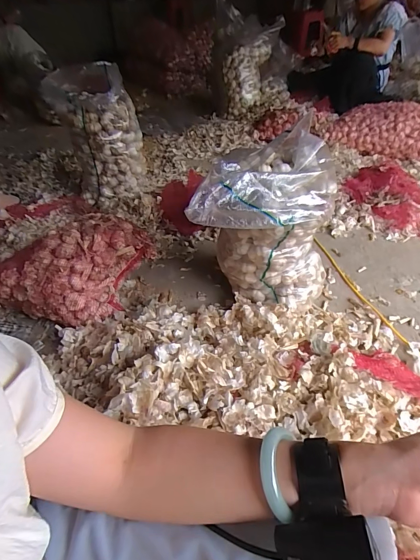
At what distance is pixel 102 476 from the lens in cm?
28.4

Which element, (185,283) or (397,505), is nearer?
(397,505)

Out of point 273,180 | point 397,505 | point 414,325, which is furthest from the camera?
point 414,325

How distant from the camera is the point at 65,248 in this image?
2.920 feet

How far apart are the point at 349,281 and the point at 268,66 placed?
1741 mm

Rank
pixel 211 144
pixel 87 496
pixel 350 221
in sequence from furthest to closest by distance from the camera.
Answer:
1. pixel 211 144
2. pixel 350 221
3. pixel 87 496

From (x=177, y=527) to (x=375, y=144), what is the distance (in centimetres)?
196.9

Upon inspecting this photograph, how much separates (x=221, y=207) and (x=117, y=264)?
16.46 inches

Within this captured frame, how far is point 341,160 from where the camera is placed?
169.5cm

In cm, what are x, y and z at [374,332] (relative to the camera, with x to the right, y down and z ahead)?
(48.9, 15.7, 97.0)

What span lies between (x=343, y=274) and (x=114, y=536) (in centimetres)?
105.7

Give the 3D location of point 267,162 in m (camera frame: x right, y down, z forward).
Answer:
(0.146, -0.298, 0.826)

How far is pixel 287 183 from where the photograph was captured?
0.702 m

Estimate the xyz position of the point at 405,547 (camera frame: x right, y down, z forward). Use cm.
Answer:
(33.3, 45.5, 55.5)

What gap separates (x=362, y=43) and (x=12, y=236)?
2.119 meters

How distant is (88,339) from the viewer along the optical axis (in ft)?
2.919

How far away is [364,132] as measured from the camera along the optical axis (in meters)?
1.783

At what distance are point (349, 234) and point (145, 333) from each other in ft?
3.061

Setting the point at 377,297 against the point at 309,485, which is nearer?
the point at 309,485

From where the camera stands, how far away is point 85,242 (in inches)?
35.37

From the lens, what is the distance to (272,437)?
29.6 centimetres

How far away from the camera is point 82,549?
30.1 cm
